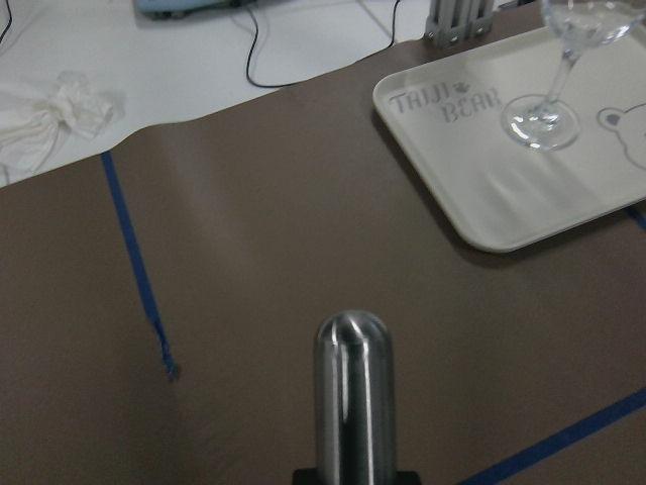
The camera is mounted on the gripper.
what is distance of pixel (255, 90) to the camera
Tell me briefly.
The z-distance from the camera to pixel (255, 90) is 25 in.
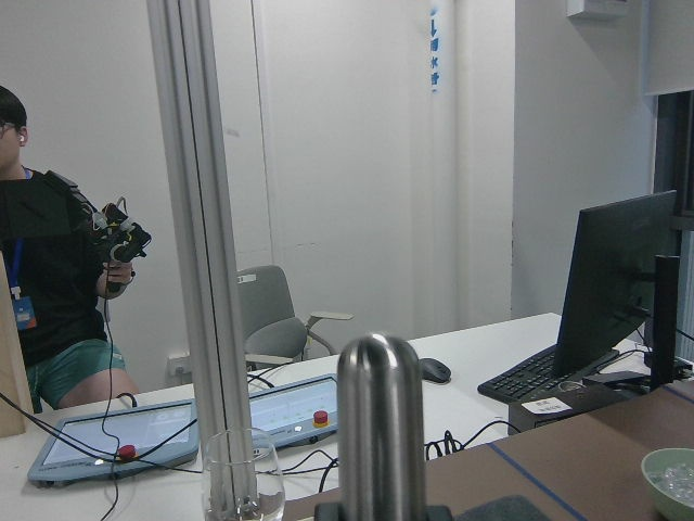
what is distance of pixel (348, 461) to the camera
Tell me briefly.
The z-distance from the camera to pixel (348, 461) is 5 in.
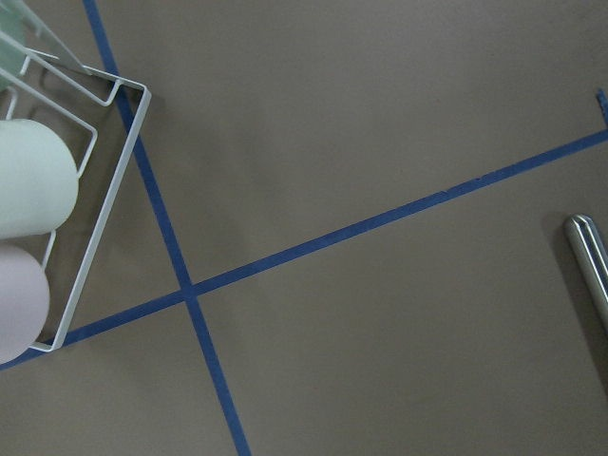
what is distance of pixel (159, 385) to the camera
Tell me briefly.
The z-distance from the camera to pixel (159, 385) is 14 in.
